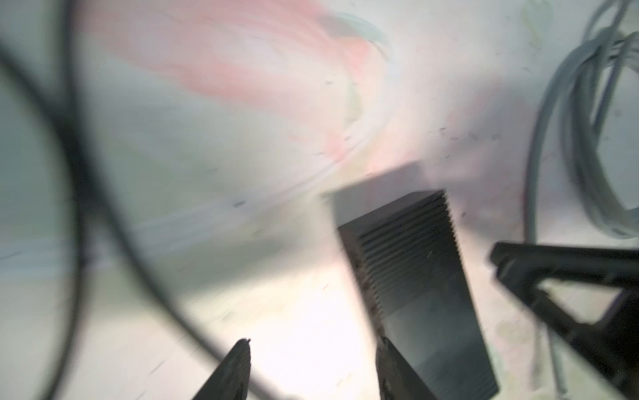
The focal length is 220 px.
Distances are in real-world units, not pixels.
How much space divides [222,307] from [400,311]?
10.5 centimetres

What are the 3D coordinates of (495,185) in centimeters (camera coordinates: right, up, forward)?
(15.5, 2.5, 18.8)

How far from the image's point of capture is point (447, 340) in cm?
14.3

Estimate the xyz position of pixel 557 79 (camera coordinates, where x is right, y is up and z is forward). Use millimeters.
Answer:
(225, 117, 206)

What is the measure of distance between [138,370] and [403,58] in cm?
24.4

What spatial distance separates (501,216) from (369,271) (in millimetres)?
148

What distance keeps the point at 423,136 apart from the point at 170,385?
220 millimetres

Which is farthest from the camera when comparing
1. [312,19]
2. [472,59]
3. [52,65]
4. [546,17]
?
[546,17]

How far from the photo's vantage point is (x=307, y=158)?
0.142 m

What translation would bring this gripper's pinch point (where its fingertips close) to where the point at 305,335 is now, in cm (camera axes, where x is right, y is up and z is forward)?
(-0.3, -2.0, 5.1)

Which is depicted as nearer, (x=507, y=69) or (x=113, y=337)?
(x=113, y=337)

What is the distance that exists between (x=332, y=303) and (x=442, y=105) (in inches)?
6.29

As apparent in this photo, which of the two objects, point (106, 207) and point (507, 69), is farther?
point (507, 69)

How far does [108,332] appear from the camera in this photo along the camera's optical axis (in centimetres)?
11.5

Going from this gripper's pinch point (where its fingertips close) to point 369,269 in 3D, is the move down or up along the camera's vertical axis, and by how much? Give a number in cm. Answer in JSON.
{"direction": "up", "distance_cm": 2.3}

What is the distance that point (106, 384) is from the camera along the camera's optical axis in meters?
0.115

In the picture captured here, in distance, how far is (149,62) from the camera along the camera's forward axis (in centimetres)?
11.7

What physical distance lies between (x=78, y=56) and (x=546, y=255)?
25.5 cm

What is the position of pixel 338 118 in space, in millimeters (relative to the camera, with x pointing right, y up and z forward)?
(18, 60, 147)

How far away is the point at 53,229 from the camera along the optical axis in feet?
0.354

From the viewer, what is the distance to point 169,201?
0.121m

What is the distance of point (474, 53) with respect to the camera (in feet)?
0.584

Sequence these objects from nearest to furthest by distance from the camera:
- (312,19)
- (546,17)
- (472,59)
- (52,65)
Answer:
(52,65) → (312,19) → (472,59) → (546,17)

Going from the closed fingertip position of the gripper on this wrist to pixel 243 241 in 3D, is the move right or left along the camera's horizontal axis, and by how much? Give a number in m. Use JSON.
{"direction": "left", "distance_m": 0.039}

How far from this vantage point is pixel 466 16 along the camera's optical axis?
0.573ft

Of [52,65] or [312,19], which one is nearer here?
[52,65]

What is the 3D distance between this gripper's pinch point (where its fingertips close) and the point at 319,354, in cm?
6.4
